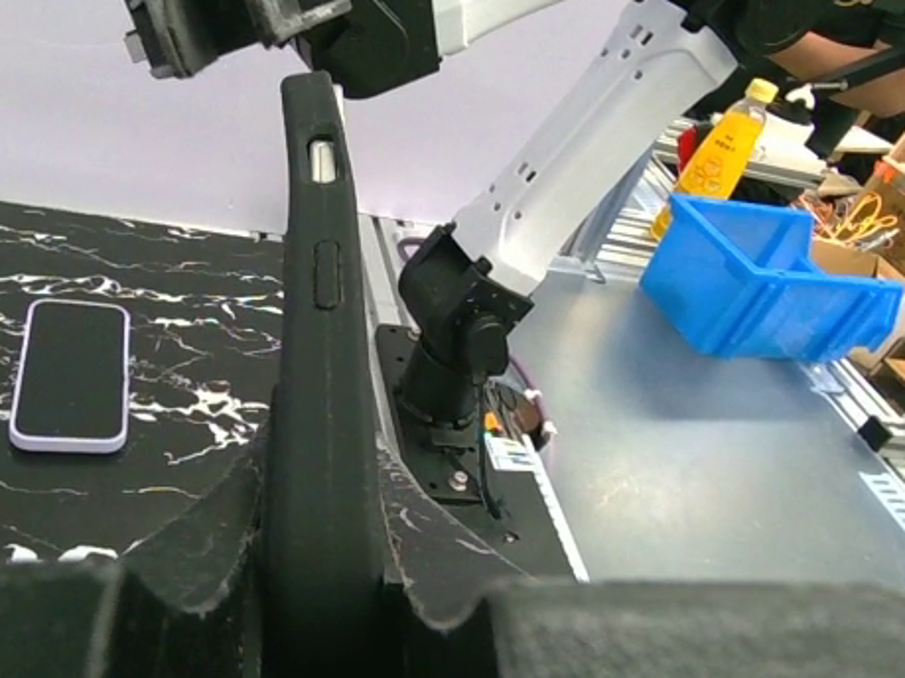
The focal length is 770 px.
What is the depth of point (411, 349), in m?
0.671
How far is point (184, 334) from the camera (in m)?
0.636
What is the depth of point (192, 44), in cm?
21.7
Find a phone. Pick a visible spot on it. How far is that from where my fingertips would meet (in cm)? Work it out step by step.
Where the fingertips would meet: at (330, 452), depth ~ 14.9 cm
Phone: at (71, 389), depth ~ 54.1 cm
Forward = object depth - fingertip depth = 54.1 - 14.9 = 39.2 cm
Right of the fingertips ~ -18.7 cm
Down from the fingertips ~ 0.7 cm
Straight-line distance = sqrt(forward**2 + right**2 + down**2) = sqrt(39.2**2 + (-18.7)**2 + 0.7**2) = 43.4 cm
